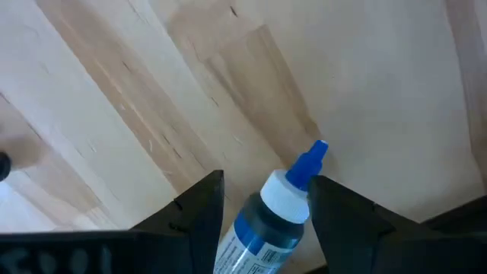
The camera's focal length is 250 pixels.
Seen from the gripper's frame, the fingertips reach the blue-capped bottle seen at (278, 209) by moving 6 mm right, 17 mm down and 4 mm forward.
